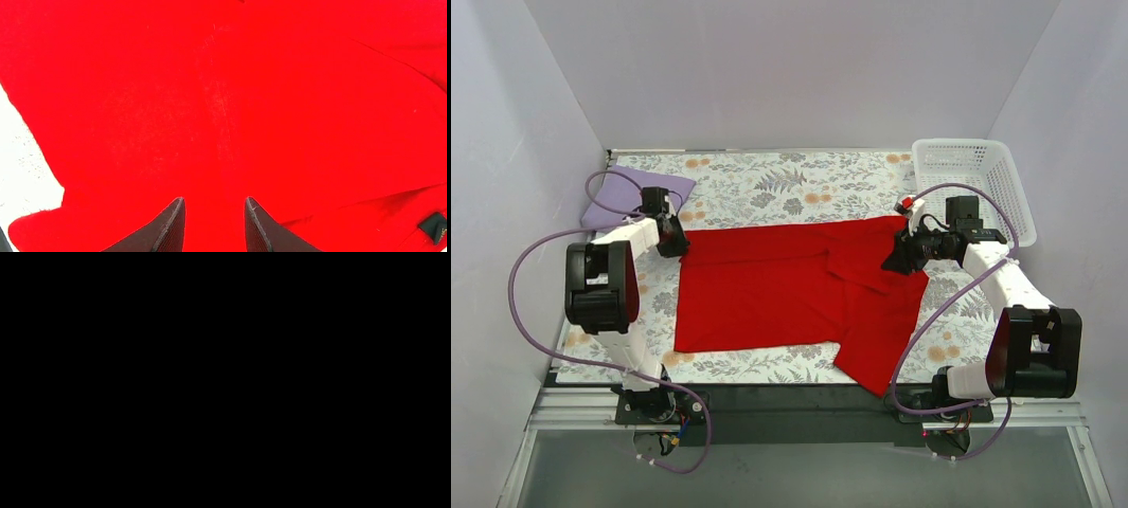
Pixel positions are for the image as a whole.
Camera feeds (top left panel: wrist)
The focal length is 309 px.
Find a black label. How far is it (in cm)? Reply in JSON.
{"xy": [435, 226], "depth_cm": 21.2}
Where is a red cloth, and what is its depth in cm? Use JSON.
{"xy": [202, 76], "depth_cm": 26.4}
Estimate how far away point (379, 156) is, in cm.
22.0
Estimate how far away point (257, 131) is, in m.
0.249
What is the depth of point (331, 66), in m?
0.235
